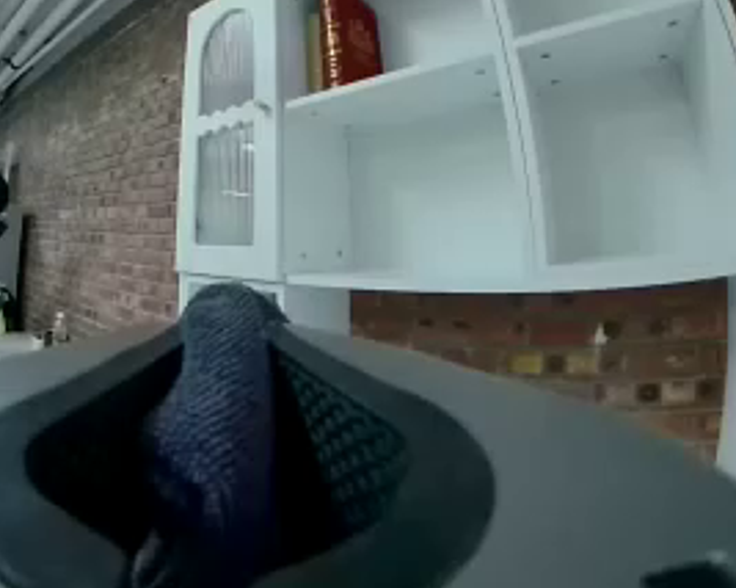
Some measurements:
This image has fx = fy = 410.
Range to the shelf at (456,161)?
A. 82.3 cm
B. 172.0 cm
A. 82.3 cm
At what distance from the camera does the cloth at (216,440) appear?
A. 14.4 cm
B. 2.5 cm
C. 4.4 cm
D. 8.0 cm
D. 8.0 cm
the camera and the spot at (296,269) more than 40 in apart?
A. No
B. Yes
A. No
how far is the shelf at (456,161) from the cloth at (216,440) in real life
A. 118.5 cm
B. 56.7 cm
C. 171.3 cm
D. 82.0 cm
D. 82.0 cm
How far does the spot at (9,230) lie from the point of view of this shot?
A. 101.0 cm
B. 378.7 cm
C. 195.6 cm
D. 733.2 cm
C. 195.6 cm
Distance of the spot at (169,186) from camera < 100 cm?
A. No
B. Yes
A. No
